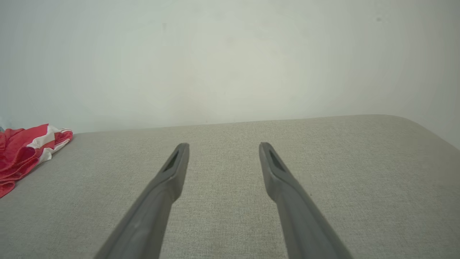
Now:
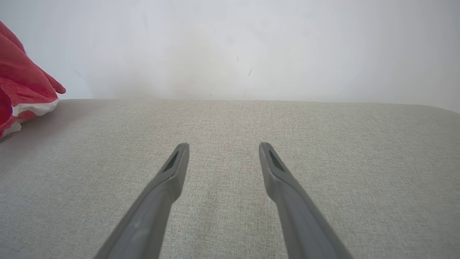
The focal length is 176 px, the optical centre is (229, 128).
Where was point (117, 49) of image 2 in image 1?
[127, 89]
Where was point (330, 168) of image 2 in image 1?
[296, 162]
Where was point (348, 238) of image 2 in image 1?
hidden
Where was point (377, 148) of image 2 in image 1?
[331, 147]
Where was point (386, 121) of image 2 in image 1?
[341, 128]
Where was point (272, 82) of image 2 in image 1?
[256, 106]
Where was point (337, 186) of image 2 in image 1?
[301, 173]
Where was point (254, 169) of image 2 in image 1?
[243, 168]
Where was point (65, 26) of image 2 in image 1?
[83, 73]
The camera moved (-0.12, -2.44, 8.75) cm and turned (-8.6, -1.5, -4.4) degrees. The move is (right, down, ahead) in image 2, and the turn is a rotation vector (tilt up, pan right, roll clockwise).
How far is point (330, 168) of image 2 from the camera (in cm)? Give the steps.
Same point in image 1: (296, 162)
Lens distortion: small
Without the rotation = (296, 162) rotated by (8.6, 1.5, 4.4) degrees = (298, 141)
Disparity in x = 298 - 330 = -32 px
Pixels from centre = 298 - 229 = 69 px
Depth = (focal length · move right - pixels from centre · move ahead) / disparity = (176 · (-0.12) - 69 · 8.75) / (-32) = (-21.12 - 603.75) / (-32) = -624.87 / (-32) = 19.5 cm
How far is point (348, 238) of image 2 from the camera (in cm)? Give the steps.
Same point in image 1: hidden, so can't triangulate
Depth by eye ≈ 14.5 cm
